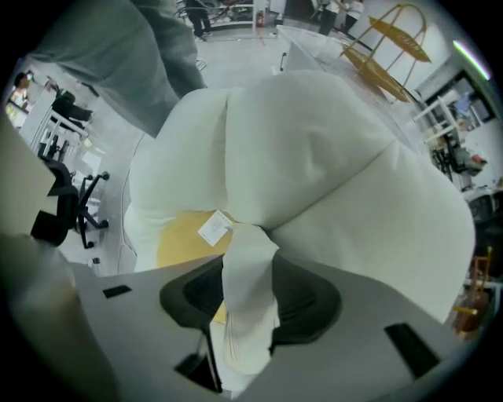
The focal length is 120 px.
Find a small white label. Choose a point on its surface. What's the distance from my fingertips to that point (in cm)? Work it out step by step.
Where the fingertips would meet: pixel (244, 253), depth: about 10.7 cm
Small white label: pixel (212, 229), depth: about 33.4 cm
Forward = object depth - fingertip depth = 33.4 - 10.7 = 22.7 cm
Right of the fingertips: about -11.0 cm
Down from the fingertips: about 4.3 cm
Total distance = sqrt(forward^2 + right^2 + down^2) = sqrt(22.7^2 + (-11.0)^2 + 4.3^2) = 25.6 cm
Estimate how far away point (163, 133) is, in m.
0.199
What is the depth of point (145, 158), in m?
0.222
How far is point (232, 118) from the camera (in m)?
0.172
